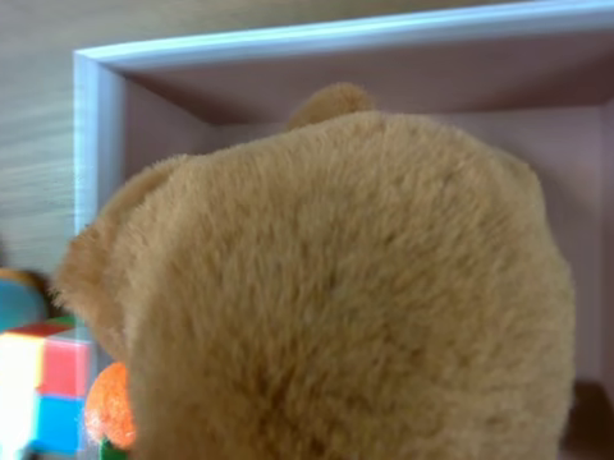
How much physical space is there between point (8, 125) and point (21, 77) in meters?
0.032

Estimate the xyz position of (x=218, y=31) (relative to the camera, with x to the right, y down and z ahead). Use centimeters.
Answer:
(-5.1, -11.5, 24.1)

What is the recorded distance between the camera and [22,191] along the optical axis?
27.1 centimetres

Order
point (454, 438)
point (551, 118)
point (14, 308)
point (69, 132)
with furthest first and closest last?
point (69, 132) > point (14, 308) > point (551, 118) > point (454, 438)

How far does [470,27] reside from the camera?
0.120 meters

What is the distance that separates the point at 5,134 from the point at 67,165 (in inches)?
2.06

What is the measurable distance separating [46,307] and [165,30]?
0.590ft

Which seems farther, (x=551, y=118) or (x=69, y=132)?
(x=69, y=132)

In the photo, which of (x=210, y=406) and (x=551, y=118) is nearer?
(x=210, y=406)

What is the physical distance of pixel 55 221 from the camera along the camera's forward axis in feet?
0.866

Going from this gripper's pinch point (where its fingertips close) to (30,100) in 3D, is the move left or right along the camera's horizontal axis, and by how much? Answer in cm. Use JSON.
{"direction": "left", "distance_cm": 18.1}

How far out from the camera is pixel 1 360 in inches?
8.23

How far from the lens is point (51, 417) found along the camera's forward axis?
7.92 inches

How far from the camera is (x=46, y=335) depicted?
0.207 meters

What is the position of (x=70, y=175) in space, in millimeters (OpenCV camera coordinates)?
(-146, -34, 262)

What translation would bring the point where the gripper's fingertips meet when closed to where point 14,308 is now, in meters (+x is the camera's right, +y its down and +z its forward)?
(-0.160, 0.008, 0.132)

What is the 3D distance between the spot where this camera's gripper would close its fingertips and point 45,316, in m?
0.215

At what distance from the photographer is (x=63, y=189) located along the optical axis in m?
0.263

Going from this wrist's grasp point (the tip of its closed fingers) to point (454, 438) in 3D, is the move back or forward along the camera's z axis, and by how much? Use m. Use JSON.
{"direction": "back", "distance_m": 0.040}

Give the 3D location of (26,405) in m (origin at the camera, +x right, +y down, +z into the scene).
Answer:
(-0.135, 0.085, 0.205)

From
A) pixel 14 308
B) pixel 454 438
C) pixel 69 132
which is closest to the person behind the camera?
pixel 454 438

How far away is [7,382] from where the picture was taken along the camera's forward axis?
0.209 m

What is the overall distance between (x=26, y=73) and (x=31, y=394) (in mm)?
198

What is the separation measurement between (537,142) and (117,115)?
17.8 cm

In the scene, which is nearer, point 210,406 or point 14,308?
point 210,406

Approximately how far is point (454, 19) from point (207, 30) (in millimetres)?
168

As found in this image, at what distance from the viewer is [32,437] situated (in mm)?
204
